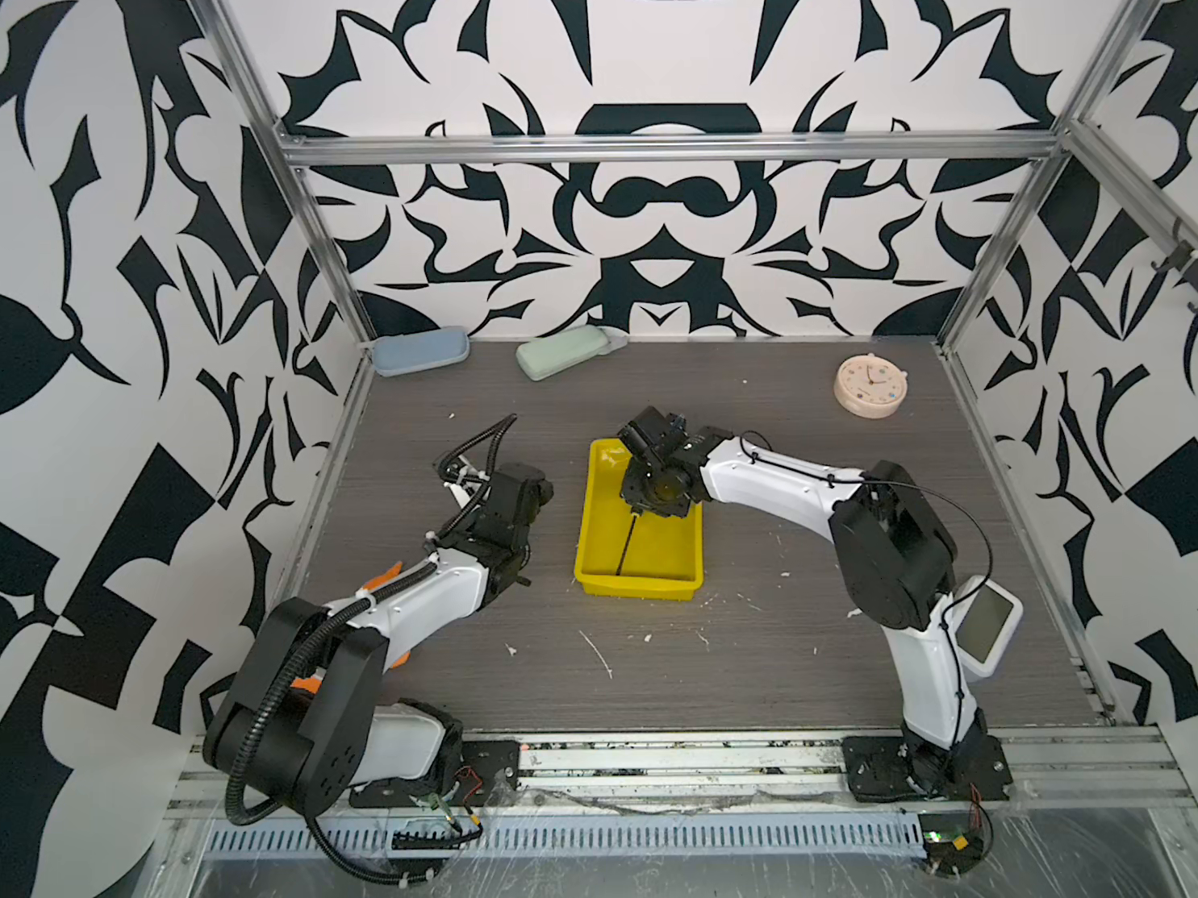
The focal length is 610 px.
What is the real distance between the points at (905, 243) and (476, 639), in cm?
98.1
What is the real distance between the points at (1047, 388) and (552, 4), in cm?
95.3
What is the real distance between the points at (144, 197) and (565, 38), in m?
0.56
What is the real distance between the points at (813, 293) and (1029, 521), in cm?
54.9
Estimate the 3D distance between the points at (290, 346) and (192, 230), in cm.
26.4
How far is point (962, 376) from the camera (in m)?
1.24
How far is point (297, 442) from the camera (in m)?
1.04
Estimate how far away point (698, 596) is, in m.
0.90
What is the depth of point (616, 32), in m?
0.84
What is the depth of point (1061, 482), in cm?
96.1
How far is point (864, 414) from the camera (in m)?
1.12
